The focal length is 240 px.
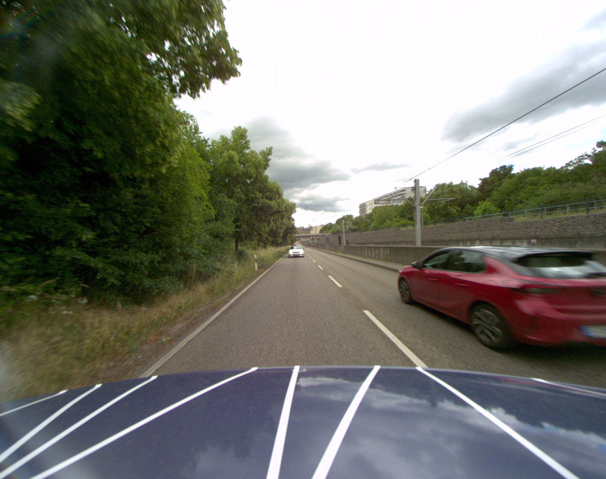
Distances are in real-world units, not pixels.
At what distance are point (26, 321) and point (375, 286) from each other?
8.68 metres

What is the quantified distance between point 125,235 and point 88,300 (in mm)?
1914

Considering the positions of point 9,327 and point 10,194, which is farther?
point 10,194

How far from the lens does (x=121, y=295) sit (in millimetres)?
5633

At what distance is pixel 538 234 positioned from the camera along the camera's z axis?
15.4 metres

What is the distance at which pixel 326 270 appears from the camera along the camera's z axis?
14.2m

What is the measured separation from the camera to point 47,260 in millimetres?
4547

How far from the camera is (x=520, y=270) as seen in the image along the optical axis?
2994 millimetres

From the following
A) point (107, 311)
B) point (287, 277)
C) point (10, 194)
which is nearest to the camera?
point (10, 194)

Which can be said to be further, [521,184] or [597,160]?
[521,184]

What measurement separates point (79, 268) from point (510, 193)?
57795 millimetres

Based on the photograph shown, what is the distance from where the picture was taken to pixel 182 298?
20.8 ft

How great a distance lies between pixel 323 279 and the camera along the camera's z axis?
1082cm

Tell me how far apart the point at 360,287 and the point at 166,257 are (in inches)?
253

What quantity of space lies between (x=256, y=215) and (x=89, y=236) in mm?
12056

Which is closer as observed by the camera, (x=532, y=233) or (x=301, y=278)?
(x=301, y=278)

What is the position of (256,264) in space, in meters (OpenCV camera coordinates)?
(-3.35, 1.78, 16.60)

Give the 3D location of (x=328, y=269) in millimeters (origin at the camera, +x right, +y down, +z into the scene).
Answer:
(1539, 1899, 14903)

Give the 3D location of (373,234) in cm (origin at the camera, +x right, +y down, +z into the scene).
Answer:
(1430, -98, 4887)

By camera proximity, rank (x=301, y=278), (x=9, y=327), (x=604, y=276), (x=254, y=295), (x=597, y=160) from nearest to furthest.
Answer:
(x=604, y=276)
(x=9, y=327)
(x=254, y=295)
(x=301, y=278)
(x=597, y=160)

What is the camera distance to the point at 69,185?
4691mm

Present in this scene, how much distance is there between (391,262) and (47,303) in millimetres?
15017

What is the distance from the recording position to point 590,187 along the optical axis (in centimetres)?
2830
